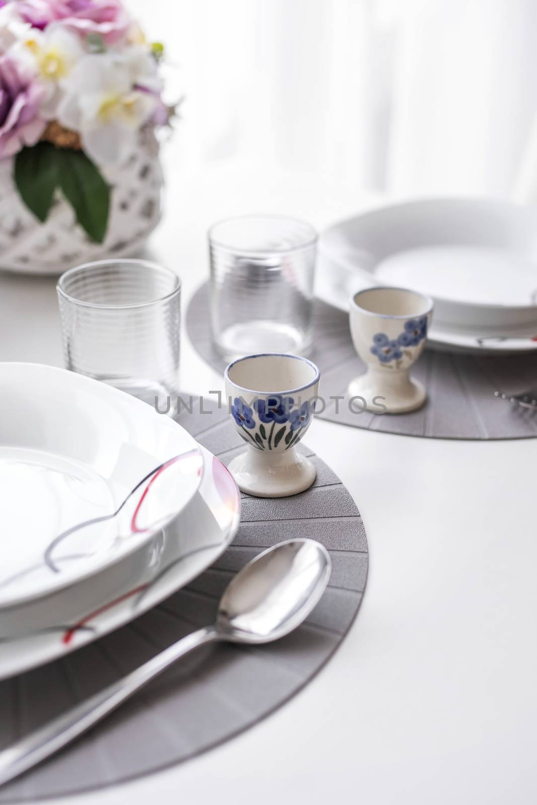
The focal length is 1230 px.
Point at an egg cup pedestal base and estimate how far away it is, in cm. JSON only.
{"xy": [272, 473], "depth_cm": 65.3}
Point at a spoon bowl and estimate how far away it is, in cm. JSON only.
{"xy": [275, 591], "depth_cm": 56.4}
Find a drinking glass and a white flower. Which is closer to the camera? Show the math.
Drinking glass: pixel (124, 327), depth ≈ 68.7 cm
White flower: pixel (108, 104), depth ≈ 79.8 cm
Comparison: 68.7 < 79.8
Closer: drinking glass
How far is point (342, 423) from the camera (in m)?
0.73
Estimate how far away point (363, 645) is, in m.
0.56
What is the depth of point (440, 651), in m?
0.57
